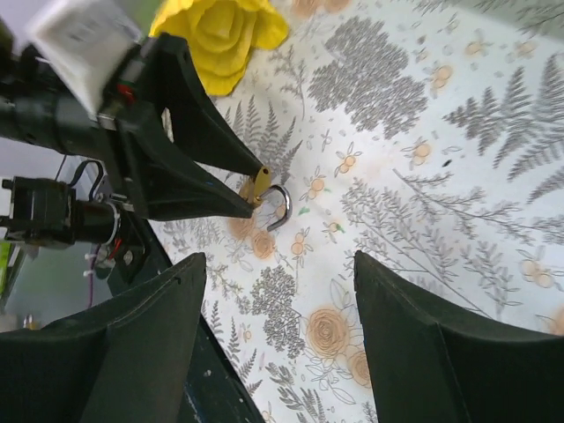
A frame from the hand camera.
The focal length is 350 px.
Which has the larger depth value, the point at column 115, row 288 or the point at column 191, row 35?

the point at column 115, row 288

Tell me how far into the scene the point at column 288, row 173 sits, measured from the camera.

338mm

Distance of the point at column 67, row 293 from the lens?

628mm

